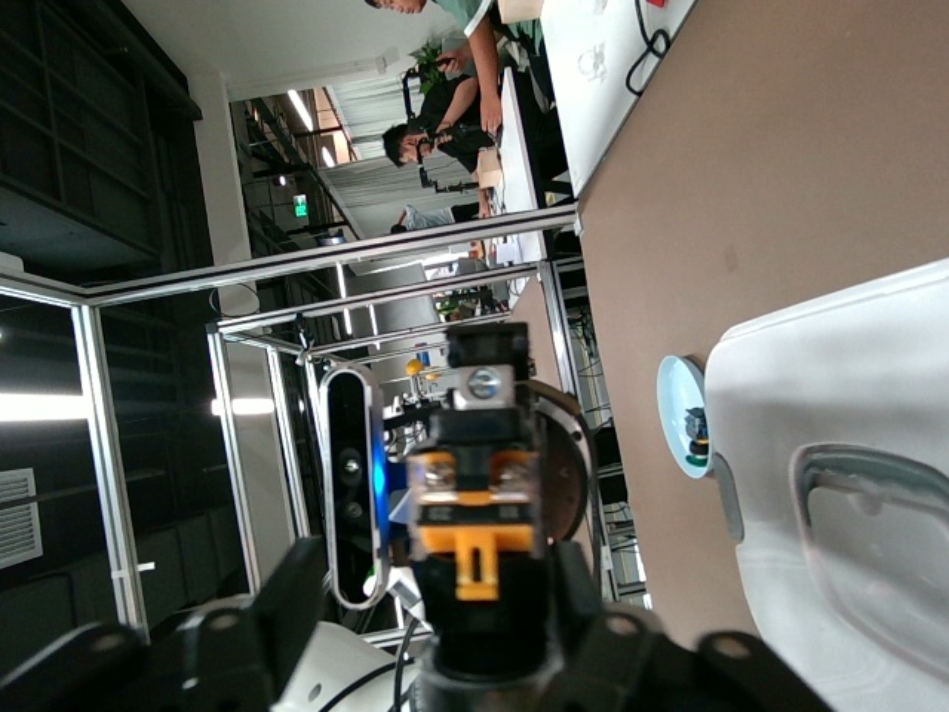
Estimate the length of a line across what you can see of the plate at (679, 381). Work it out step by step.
True span ≈ 18.4 cm
Opposite edges: (678, 358), (686, 474)
Span in pixels = √((686 − 678)² + (474 − 358)²) = 116 px
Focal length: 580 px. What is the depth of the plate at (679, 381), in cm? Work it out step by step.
Depth = focal length × true span / span in pixels = 580 × 18.4 / 116 = 92.0 cm
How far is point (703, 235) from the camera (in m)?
0.73
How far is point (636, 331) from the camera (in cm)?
106.3
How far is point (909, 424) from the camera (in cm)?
22.6
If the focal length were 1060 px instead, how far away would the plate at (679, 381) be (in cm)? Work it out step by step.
Depth = focal length × true span / span in pixels = 1060 × 18.4 / 116 = 168.1 cm
